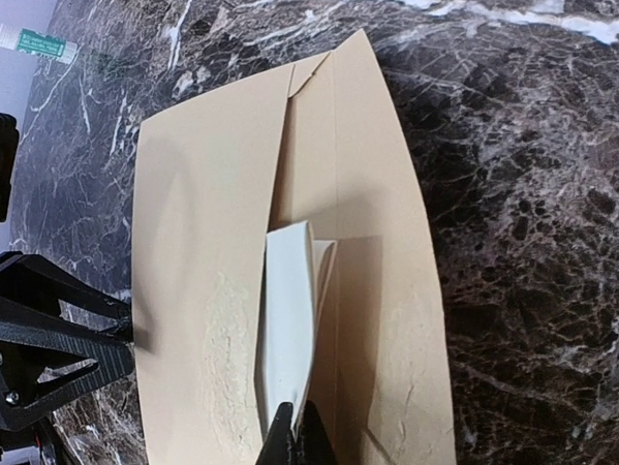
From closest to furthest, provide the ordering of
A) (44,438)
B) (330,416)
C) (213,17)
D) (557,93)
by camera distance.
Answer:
(557,93) → (330,416) → (213,17) → (44,438)

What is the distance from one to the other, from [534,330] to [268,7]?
148mm

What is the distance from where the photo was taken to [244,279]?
0.394ft

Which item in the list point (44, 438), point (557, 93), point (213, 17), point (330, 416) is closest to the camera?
point (557, 93)

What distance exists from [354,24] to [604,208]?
0.09 m

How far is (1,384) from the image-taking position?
0.10 metres

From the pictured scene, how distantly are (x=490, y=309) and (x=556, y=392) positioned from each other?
0.03m

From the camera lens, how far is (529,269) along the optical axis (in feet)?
0.25

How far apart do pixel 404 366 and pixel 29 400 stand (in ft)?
0.53

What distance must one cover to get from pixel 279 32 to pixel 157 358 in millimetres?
149

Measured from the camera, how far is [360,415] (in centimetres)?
9.0

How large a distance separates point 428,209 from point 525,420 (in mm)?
63

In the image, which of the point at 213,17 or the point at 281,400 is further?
the point at 213,17

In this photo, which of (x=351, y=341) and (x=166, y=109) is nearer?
(x=351, y=341)

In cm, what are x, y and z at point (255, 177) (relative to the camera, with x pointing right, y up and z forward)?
(-1.8, 1.9, 12.0)

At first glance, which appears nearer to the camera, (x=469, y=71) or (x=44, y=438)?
(x=469, y=71)

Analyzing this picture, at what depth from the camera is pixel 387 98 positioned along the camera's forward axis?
0.10m

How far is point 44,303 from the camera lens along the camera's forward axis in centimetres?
15.0

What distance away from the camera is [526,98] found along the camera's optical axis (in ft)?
0.25

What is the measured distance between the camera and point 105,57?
0.726ft

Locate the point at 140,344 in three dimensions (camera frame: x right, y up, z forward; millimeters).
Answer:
(-82, -54, 152)

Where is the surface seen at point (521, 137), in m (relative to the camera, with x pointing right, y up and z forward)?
(0.054, 0.024, 0.077)

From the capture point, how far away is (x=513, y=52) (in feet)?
0.25
